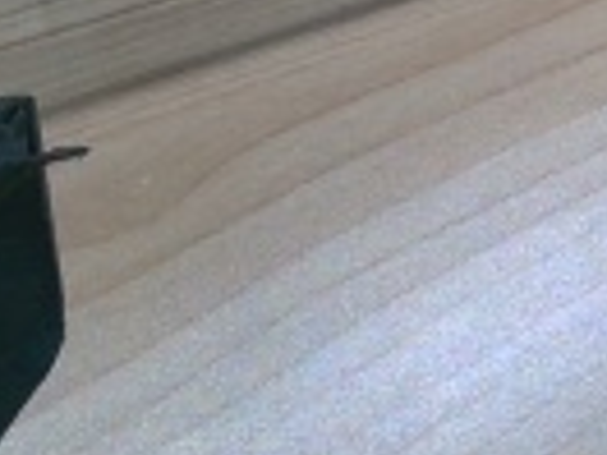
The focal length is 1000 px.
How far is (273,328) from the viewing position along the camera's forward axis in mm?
157

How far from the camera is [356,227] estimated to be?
0.167 meters

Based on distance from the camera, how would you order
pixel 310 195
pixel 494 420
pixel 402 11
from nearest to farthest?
1. pixel 494 420
2. pixel 310 195
3. pixel 402 11

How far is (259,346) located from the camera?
0.509 feet

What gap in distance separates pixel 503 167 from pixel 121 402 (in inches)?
2.94

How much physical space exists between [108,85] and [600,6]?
9.8 cm

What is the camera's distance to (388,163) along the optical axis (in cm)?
17.4

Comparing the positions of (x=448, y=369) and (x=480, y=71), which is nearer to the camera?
(x=448, y=369)

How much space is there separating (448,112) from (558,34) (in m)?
0.032

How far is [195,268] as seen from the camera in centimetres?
16.2

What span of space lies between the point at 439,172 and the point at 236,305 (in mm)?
43

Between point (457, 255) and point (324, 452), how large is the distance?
0.040m

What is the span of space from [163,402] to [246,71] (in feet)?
0.211

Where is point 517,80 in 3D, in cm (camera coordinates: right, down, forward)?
(4.1, -2.8, 18.5)

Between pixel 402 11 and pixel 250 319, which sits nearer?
pixel 250 319

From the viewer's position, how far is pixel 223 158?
174 millimetres

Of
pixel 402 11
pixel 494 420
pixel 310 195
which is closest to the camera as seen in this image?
pixel 494 420

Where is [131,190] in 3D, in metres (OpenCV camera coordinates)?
(-0.028, -0.006, 0.170)

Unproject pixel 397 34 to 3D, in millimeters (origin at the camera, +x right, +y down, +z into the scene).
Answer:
(18, -37, 190)

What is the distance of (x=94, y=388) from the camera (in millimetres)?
151

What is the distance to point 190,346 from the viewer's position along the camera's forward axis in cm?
15.5

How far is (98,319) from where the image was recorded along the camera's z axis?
0.157 metres
